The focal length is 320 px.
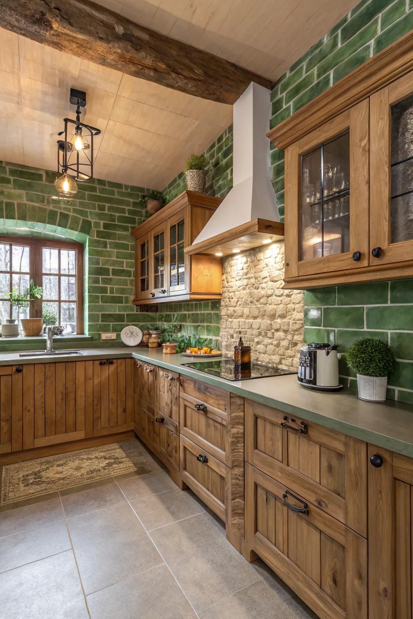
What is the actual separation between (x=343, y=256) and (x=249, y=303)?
120 centimetres

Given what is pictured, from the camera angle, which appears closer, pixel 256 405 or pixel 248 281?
pixel 256 405

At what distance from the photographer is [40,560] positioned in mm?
1740

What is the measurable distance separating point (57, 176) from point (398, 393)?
401 cm

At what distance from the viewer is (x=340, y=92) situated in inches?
57.6

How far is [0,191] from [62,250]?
92 centimetres

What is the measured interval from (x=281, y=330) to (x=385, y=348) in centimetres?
85

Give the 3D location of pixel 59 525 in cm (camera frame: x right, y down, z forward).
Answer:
(-93, 138, 204)

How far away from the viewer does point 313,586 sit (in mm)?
1313

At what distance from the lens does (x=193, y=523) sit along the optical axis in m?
2.04

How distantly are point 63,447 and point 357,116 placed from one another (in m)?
3.48

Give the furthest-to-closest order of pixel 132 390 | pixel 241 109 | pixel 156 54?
pixel 132 390 > pixel 241 109 > pixel 156 54

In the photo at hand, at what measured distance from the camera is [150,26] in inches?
76.9

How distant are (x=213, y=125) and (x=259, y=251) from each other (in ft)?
4.30

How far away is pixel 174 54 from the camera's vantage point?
204cm

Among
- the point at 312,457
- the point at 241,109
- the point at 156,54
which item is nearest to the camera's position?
the point at 312,457

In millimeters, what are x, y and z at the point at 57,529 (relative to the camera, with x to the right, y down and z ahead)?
(-932, 1375, 1999)

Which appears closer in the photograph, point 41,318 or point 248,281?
point 248,281

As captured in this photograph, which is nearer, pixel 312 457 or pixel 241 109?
pixel 312 457

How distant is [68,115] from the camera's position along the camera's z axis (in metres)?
2.74

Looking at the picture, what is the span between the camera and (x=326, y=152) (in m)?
1.61

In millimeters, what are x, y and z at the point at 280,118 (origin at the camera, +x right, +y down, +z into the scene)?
(537, -1383, 2326)

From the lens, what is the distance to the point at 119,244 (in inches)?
165
